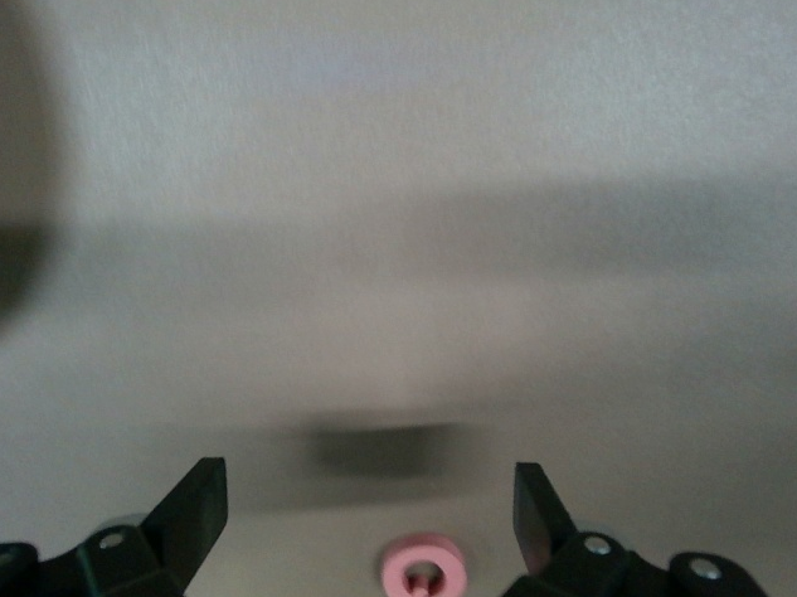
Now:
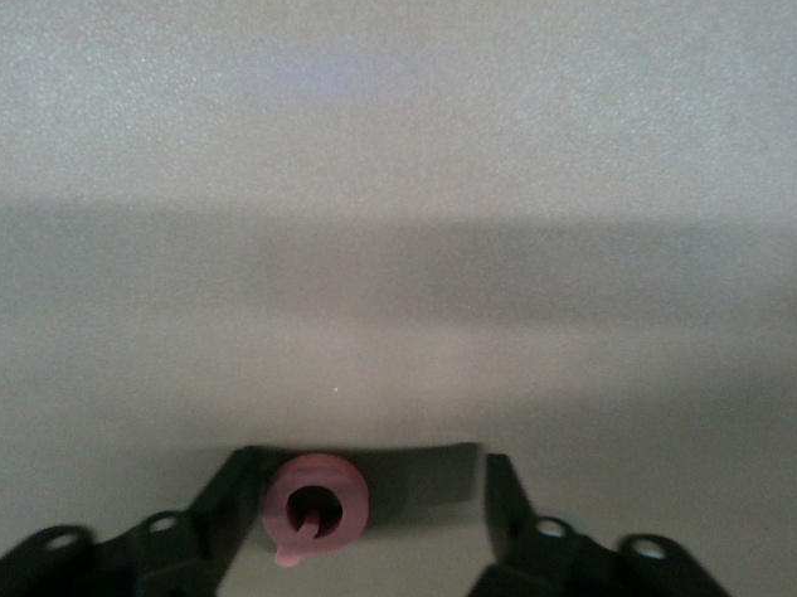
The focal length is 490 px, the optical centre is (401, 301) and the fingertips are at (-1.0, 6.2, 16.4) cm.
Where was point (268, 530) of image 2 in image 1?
[387, 591]
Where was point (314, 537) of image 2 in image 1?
out of view
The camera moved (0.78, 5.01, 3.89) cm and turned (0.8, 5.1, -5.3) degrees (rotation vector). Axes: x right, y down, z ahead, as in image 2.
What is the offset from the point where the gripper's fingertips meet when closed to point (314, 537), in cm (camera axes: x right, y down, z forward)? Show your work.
In image 1: out of view, so can't triangulate
Estimated depth ≈ 14.9 cm
Right of the camera = (x - centre x) · depth / focal length = (314 - 401) · 14.9 / 490 = -2.6 cm
Down from the camera = (y - centre y) · depth / focal length = (537 - 301) · 14.9 / 490 = 7.2 cm
From the fingertips = (right, down, depth) - fingertips = (-2.6, 7.2, 14.9) - (-1.0, 6.2, 16.4) = (-1.6, 1.0, -1.5) cm
Between the fingers? yes
